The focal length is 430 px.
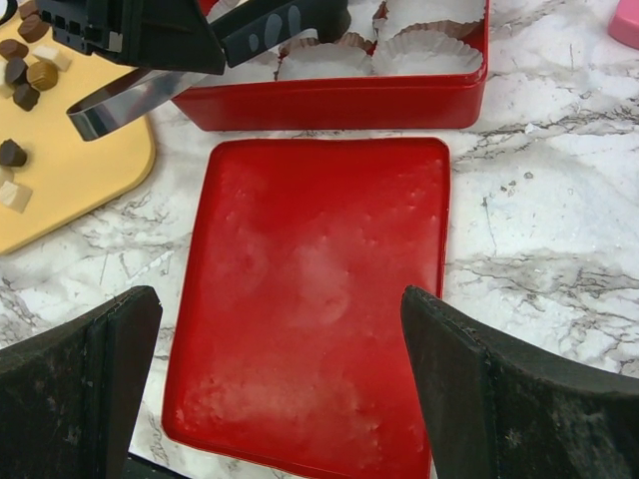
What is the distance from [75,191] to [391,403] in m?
0.355

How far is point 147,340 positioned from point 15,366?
0.195 feet

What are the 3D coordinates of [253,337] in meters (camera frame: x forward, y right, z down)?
(0.335, -0.052, 0.077)

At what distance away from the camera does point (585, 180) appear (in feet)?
1.010

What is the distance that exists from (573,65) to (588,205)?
0.109 metres

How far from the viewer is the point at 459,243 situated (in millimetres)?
317

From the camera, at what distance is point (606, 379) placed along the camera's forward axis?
0.073 metres

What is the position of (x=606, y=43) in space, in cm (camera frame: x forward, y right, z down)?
(32.8, 21.0, -14.4)

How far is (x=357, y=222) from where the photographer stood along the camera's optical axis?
1.109 feet

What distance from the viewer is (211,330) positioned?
1.132ft

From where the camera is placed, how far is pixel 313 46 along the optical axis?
37.5 centimetres

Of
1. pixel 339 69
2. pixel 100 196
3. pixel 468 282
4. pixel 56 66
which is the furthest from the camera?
pixel 56 66

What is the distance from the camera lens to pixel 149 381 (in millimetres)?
349

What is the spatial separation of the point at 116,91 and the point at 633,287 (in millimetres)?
347

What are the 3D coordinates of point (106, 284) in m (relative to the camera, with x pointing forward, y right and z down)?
(0.383, -0.195, 0.041)

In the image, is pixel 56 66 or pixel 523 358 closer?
pixel 523 358

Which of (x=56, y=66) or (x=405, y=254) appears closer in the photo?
(x=405, y=254)

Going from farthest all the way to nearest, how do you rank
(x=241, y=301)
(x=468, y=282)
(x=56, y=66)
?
(x=56, y=66), (x=241, y=301), (x=468, y=282)

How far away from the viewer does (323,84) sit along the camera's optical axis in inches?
12.13

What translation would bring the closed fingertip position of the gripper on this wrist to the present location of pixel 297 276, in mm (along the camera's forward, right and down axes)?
(190, -4, 9)

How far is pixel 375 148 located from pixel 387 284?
0.110 m

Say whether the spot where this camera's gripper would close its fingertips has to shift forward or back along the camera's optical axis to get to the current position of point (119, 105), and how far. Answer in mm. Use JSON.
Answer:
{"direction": "forward", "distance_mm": 111}

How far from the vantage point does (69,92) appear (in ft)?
1.496

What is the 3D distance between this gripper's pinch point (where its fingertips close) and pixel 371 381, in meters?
0.184

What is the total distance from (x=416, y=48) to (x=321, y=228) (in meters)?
0.161

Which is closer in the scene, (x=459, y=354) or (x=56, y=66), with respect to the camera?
(x=459, y=354)

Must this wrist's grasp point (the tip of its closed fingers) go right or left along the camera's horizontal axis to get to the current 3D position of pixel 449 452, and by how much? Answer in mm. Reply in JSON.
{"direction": "right", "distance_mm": 46}
